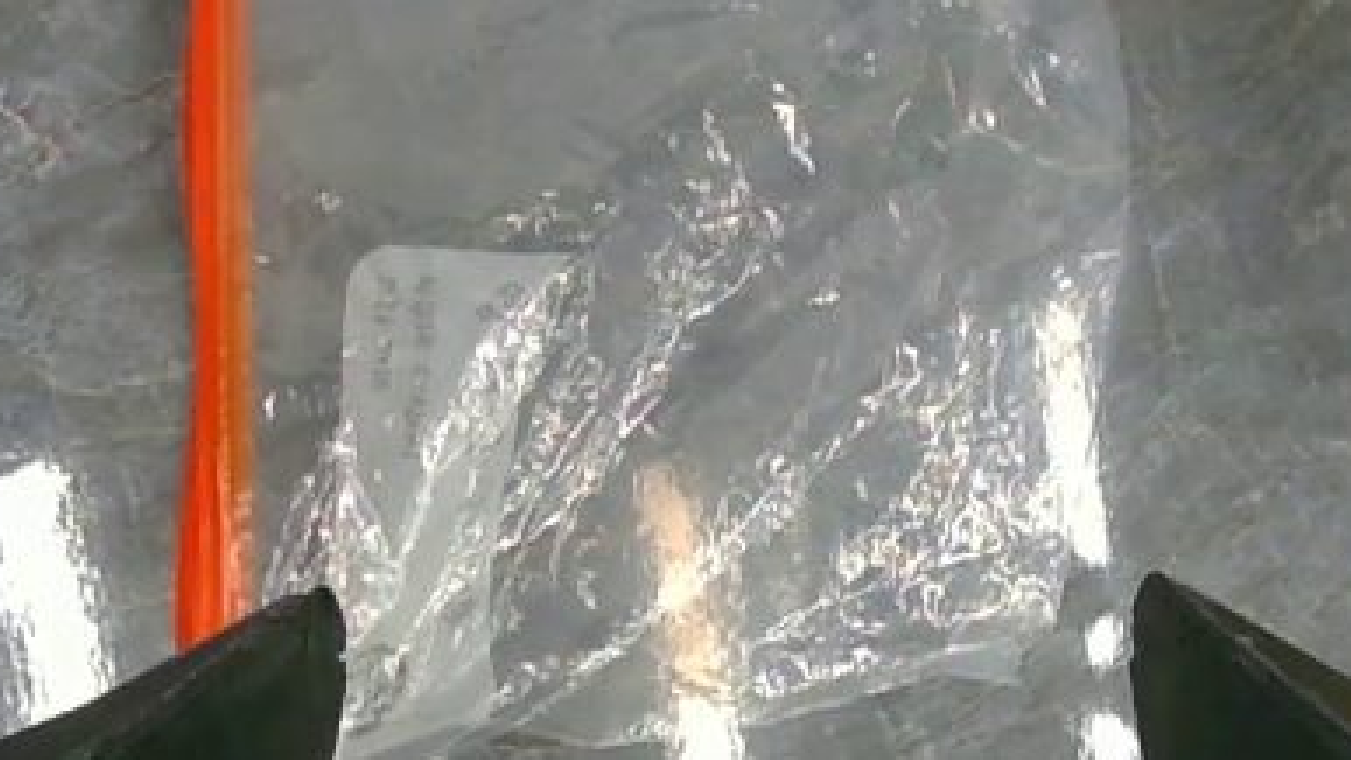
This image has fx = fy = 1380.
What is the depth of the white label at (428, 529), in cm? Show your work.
True size ≈ 13.9 cm
Opposite edges: (403, 754), (459, 252)
Apparent size = √((459 − 403)² + (754 − 252)²) = 505 px
Depth = focal length × true size ÷ apparent size = 1380 × 13.9 ÷ 505 = 38.0 cm
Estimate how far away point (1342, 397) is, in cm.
49.8
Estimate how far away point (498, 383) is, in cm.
38.7
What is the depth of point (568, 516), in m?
0.394
